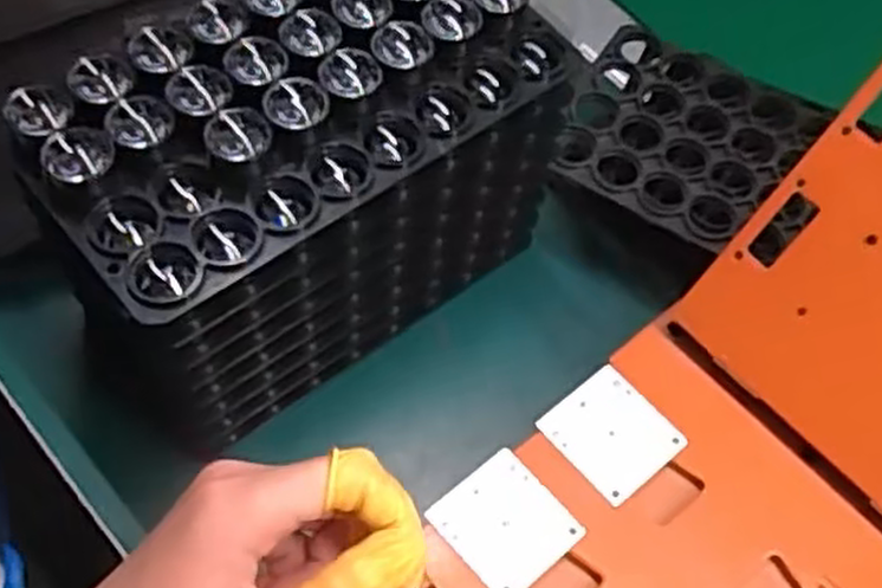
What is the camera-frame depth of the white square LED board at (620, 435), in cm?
38.8
